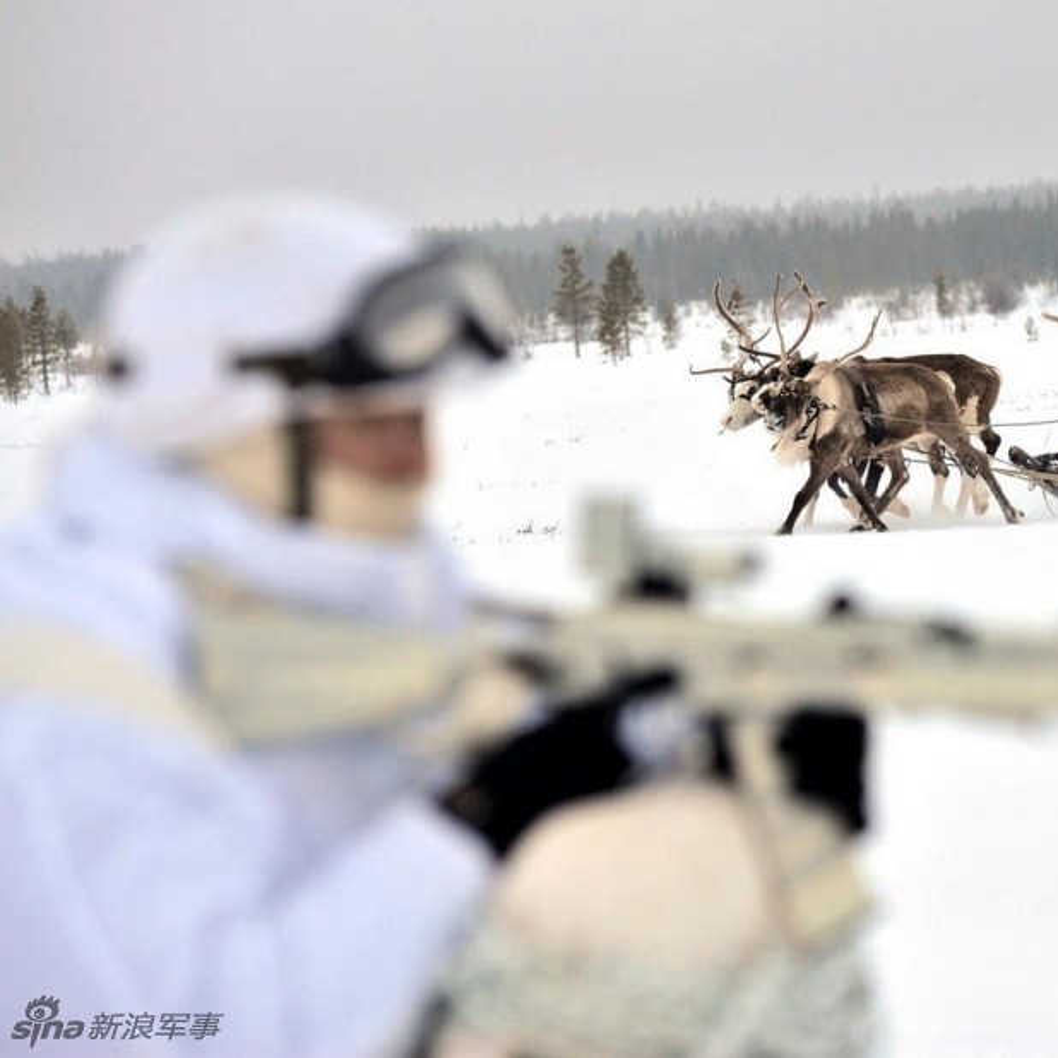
<question>How long is the white helmet at <283, 317> at its longest point?</question>
<answer>~0.28m</answer>
<question>Find the distance between the white helmet at <283, 317> and the camera.</question>
<answer>~1.69m</answer>
<question>How long would the ski goggles at <404, 326> be if I held it up to a ruler?</question>
<answer>~0.19m</answer>
<question>What's the straight distance from the white helmet at <283, 317> over to the ski goggles at <404, 326>?</question>
<answer>~0.08m</answer>
